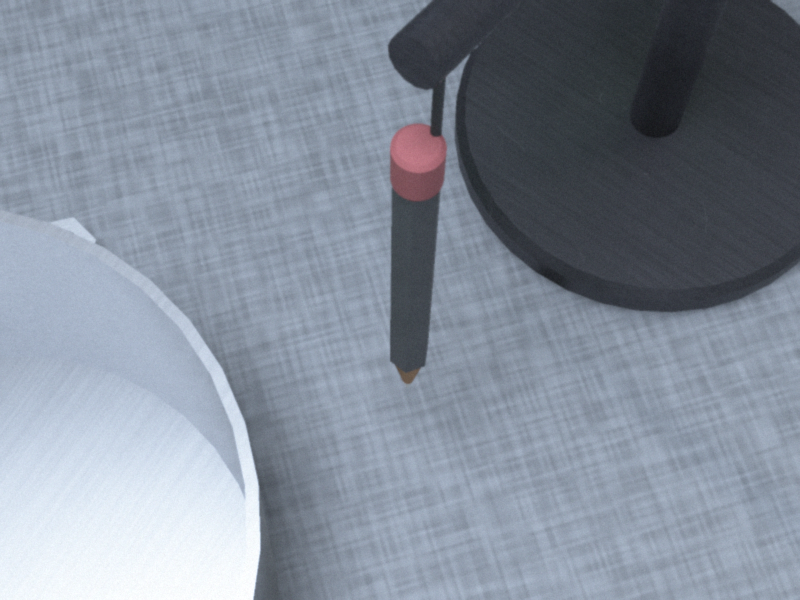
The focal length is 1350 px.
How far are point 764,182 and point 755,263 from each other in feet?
0.096

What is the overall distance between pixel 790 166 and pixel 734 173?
1.9 centimetres

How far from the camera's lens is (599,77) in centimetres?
44.7

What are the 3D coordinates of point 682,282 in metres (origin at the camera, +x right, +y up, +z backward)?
(0.087, 0.005, -0.418)

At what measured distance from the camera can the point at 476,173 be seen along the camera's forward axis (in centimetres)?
43.3

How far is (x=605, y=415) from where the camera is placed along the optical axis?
16.34 inches

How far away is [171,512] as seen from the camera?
0.397 meters

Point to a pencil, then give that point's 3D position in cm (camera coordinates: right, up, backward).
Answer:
(413,242), at (0.3, 1.2, -28.0)

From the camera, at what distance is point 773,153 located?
43.7 cm

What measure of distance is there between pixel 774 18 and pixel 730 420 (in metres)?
0.141

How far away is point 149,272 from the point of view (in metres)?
0.433

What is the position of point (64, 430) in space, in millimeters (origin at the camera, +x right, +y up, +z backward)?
(-101, -39, -407)

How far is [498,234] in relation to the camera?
43.3 centimetres

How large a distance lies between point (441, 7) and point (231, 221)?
0.228m

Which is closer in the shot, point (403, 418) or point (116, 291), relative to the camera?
point (116, 291)

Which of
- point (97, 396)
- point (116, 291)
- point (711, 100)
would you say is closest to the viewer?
point (116, 291)

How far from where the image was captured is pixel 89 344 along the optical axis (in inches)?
15.62

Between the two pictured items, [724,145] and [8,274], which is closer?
[8,274]
